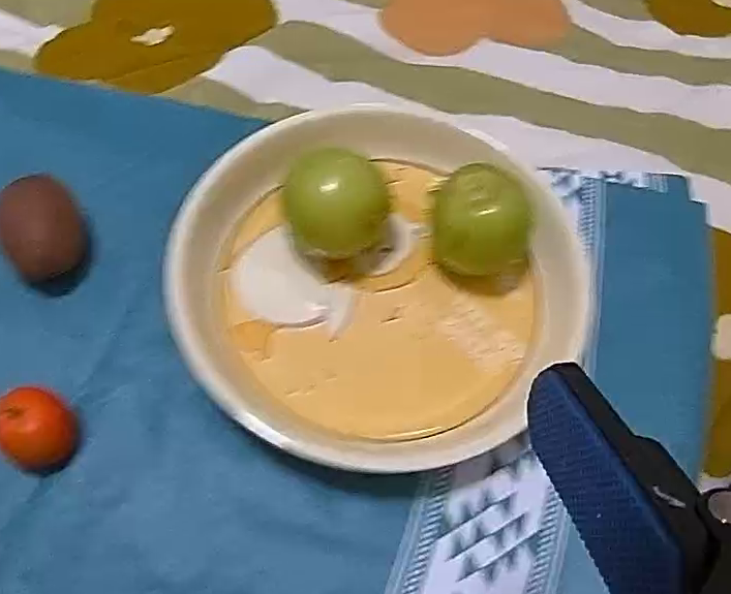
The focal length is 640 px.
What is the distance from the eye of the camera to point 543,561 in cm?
26.1

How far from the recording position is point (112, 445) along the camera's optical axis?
10.70 inches

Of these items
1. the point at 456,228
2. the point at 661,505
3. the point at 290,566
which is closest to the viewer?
the point at 661,505

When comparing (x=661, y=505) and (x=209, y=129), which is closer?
(x=661, y=505)

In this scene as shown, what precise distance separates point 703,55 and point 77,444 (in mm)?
814

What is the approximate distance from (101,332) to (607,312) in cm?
26.1

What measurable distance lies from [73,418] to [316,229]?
0.468ft

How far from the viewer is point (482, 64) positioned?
2.289 ft

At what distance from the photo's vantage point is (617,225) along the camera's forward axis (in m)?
0.349

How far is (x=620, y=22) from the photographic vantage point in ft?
2.466

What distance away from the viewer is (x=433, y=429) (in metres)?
0.282

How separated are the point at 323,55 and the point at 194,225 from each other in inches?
17.95

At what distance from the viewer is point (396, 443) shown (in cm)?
27.1

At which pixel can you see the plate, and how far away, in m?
(193,311), 0.278 m

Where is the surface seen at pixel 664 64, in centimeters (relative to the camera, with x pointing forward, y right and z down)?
(70.2, 38.9, -27.1)

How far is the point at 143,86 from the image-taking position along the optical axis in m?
0.631

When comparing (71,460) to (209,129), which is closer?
(71,460)

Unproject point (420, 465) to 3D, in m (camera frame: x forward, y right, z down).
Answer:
(0.246, 0.023, 0.067)
